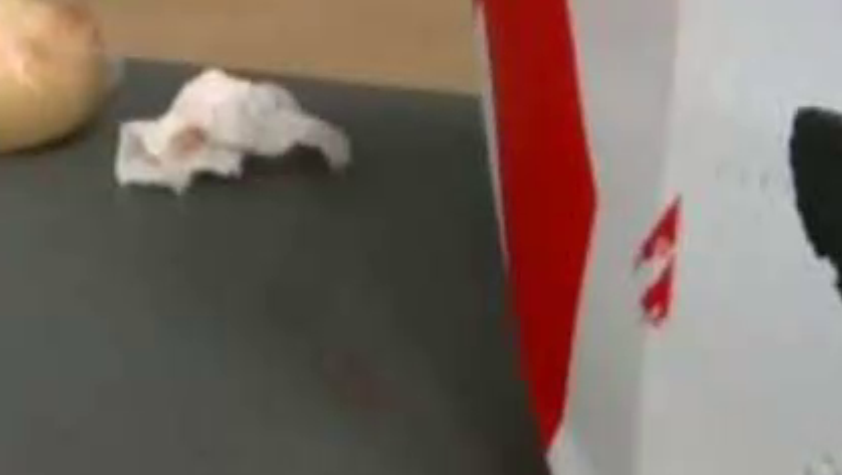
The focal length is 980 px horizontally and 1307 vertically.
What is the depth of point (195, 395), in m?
0.34
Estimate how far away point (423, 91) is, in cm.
60.1
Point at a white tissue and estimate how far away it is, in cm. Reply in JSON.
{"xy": [226, 115], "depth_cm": 49.7}
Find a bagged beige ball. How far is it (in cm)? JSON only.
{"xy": [25, 55], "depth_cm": 49.0}
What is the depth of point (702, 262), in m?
0.22
